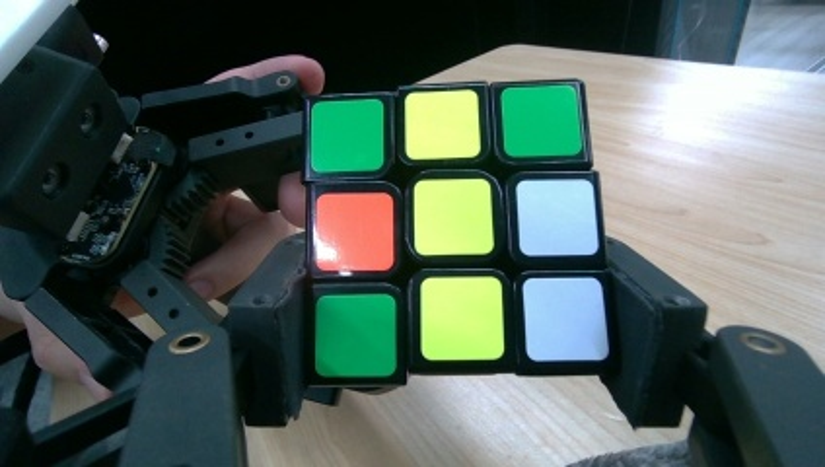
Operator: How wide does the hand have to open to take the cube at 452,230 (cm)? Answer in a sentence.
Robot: The cube at 452,230 is roughly 6 cm across.
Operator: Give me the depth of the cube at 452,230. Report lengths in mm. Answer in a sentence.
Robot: Looking through the camera, the cube at 452,230 is about 82 mm away.
